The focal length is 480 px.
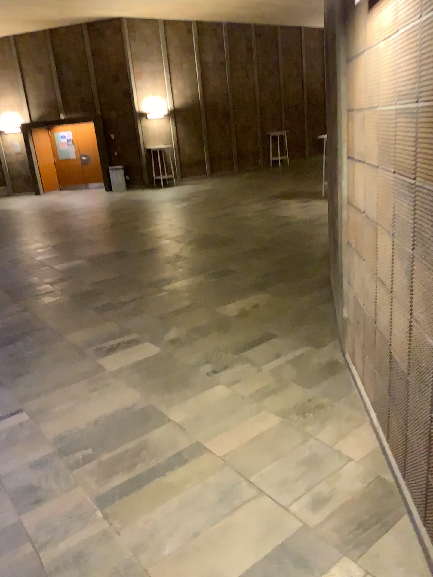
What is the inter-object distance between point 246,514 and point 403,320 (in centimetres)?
105

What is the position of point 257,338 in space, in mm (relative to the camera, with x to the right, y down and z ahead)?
(323, 434, 3719)

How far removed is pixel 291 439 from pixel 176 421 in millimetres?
673

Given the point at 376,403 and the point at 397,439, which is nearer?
the point at 397,439

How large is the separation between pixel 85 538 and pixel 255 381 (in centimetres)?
144

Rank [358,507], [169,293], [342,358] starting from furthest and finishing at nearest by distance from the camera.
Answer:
[169,293], [342,358], [358,507]

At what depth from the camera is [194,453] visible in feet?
8.05

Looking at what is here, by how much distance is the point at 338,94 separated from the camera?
3131 mm

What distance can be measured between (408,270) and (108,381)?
86.7 inches

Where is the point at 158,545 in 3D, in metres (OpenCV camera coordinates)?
(-0.23, 1.05, 1.92)

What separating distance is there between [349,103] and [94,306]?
3162 mm

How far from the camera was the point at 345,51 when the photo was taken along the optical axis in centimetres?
264

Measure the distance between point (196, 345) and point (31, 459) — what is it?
1.52 metres

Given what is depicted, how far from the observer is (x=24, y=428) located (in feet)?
9.19

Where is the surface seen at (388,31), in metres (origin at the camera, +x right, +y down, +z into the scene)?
(0.63, -0.92, 1.75)

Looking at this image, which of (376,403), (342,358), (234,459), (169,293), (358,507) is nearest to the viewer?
(358,507)

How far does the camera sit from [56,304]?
4.91 m

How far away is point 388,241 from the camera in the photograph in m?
1.95

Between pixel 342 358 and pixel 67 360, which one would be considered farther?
pixel 67 360

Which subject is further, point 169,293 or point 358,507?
point 169,293

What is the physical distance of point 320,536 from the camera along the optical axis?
1.89 meters

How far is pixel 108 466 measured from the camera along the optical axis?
240cm

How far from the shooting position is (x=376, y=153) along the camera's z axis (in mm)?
2053
